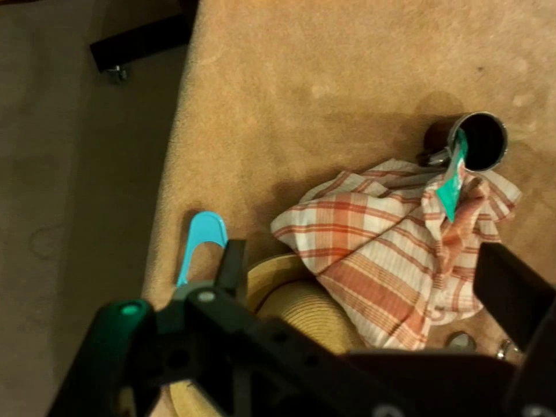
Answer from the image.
How far does the spot at pixel column 6, row 29 lie from the point of view of this shot? A rough figure will do.
114 cm
Do you think the spot at pixel column 237, row 132 or the spot at pixel column 13, row 308 is closer to the camera?
The spot at pixel column 237, row 132
Is the spot at pixel column 145, row 61 more remote from the camera than the spot at pixel column 493, row 49?
Yes
camera to the spot at pixel column 514, row 227 distance pls
A rough figure will do.
62 cm
Give me the direct distance from the spot at pixel column 145, row 61 to the spot at pixel column 514, row 227. A rough figure will do.
101 cm
